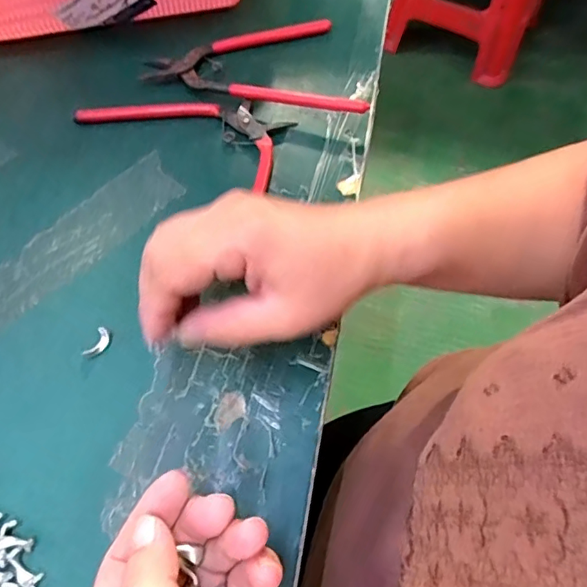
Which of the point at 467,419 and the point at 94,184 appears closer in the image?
the point at 467,419

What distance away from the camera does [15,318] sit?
11.61 inches

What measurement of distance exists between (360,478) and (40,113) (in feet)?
1.123

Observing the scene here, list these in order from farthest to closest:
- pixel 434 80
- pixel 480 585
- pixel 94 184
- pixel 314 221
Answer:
pixel 434 80, pixel 94 184, pixel 314 221, pixel 480 585

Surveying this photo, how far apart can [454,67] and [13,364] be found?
158.0cm

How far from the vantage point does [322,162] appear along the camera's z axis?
35.5 centimetres

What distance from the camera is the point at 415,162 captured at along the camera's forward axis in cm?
142.0

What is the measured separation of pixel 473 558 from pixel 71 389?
21.1 centimetres

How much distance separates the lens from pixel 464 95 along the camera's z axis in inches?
63.43

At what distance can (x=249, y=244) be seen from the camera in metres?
0.211

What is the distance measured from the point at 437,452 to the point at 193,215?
148 millimetres

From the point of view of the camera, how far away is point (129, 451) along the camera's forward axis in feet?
0.851

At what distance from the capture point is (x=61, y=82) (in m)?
0.382

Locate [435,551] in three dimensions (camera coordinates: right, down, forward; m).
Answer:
(0.054, 0.099, 0.195)

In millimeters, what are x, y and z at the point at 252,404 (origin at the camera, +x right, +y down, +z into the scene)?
(-22, 59, 271)

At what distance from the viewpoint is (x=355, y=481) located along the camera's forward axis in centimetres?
34.9

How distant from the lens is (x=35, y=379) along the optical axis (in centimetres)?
27.8

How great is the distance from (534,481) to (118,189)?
290mm

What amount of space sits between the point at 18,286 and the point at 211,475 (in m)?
0.163

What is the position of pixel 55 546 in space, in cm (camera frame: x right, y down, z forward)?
(-11.2, 11.9, 24.0)

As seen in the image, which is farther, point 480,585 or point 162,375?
point 162,375

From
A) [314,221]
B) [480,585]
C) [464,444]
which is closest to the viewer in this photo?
[480,585]

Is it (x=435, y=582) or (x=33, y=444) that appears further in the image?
(x=33, y=444)
